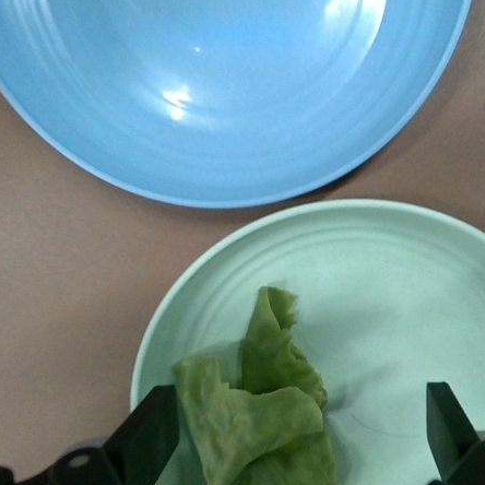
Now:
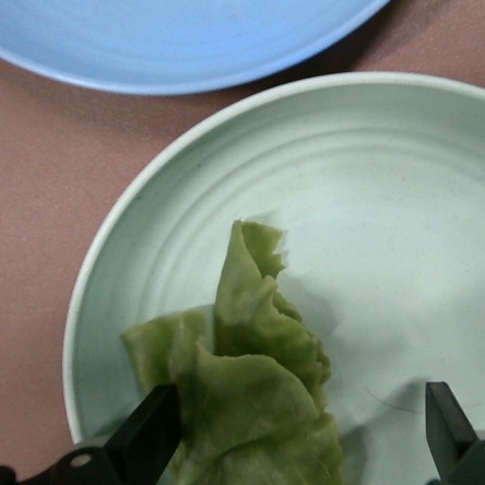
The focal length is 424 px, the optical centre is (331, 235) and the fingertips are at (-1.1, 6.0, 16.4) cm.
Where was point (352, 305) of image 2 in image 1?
[345, 352]
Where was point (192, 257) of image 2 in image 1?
[225, 312]
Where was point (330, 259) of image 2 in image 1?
[330, 317]
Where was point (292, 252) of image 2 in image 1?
[302, 311]
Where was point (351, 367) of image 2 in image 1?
[342, 398]
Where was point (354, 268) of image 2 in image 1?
[348, 325]
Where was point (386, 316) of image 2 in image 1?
[370, 361]
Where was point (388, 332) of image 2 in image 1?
[371, 373]
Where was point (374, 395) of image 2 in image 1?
[358, 420]
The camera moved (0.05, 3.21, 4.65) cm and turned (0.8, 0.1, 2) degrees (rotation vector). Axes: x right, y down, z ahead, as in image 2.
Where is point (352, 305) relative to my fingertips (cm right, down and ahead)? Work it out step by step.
Same point in image 1: (345, 352)
Lens distortion: small
Corrected for the turn = (345, 352) rotated by (-0.8, -0.1, -2) degrees = (349, 358)
Shift in y = 358 − 305 = 53 px
Pixels from centre = 358 − 235 = 123 px
Depth = (focal length × move down − pixels from centre × move ahead) / shift = (424 × 3.21 − 123 × 4.65) / 53 = (1361.04 − 571.95) / 53 = 789.09 / 53 = 14.9 cm
Right of the camera = (x − centre x) × depth / focal length = (352 − 331) × 14.9 / 424 = 0.7 cm
Down from the camera = (y − centre y) × depth / focal length = (305 − 235) × 14.9 / 424 = 2.5 cm
Offset = (right, down, depth) − fingertips = (0.7, 2.5, 14.9) − (-1.1, 6.0, 16.4) = (1.8, -3.5, -1.5) cm
Would closing now pinch that exact spot? no
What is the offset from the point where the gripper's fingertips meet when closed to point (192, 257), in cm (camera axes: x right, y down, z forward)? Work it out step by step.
Same point in image 1: (225, 312)
Lens distortion: small
Corrected for the turn = (225, 312) rotated by (-0.8, -0.1, -2) degrees = (227, 322)
Shift in y = 322 − 257 = 65 px
Pixels from centre = 322 − 235 = 87 px
Depth = (focal length × move down − pixels from centre × move ahead) / shift = (424 × 3.21 − 87 × 4.65) / 65 = (1361.04 − 404.55) / 65 = 956.49 / 65 = 14.7 cm
Right of the camera = (x − centre x) × depth / focal length = (192 − 331) × 14.7 / 424 = -4.8 cm
Down from the camera = (y − centre y) × depth / focal length = (257 − 235) × 14.7 / 424 = 0.8 cm
Offset = (right, down, depth) − fingertips = (-4.8, 0.8, 14.7) − (-1.1, 6.0, 16.4) = (-3.7, -5.2, -1.7) cm
Would closing now pinch that exact spot? no
